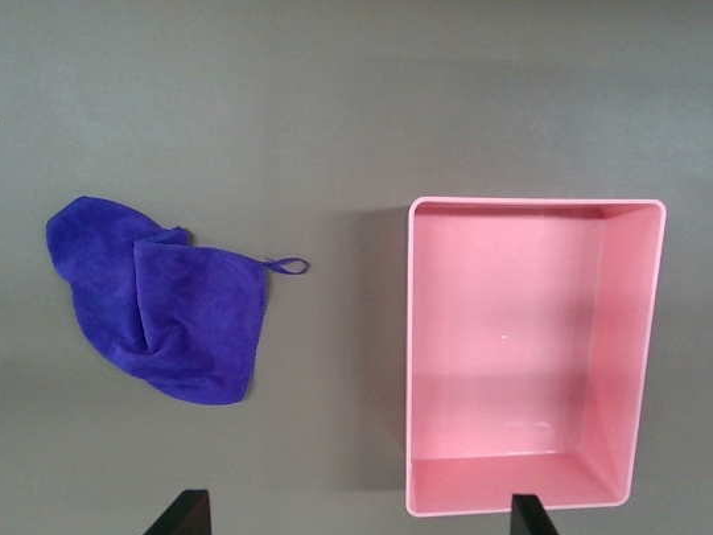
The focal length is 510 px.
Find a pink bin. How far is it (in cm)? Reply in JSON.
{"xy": [532, 289], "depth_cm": 57.5}
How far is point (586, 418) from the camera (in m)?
0.610
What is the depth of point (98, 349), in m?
0.545
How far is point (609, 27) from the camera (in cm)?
52.0
